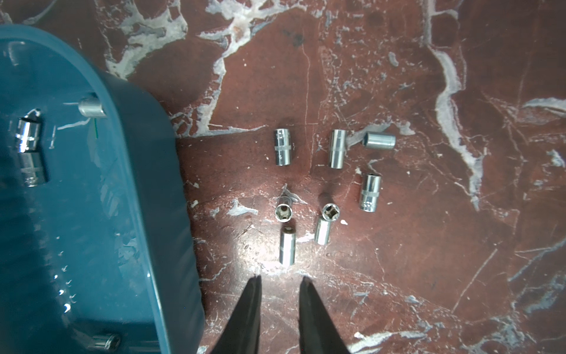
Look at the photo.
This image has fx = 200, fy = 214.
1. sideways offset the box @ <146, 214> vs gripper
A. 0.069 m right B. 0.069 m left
B
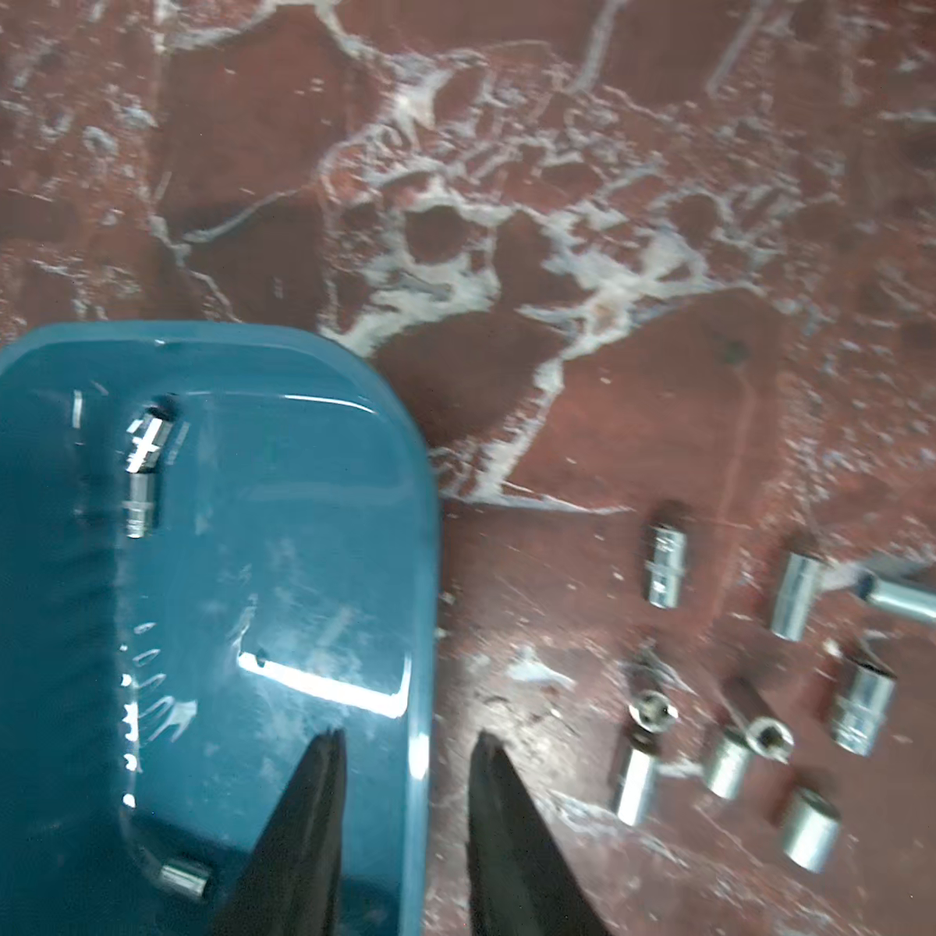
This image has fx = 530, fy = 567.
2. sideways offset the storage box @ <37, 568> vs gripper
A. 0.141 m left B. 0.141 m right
A
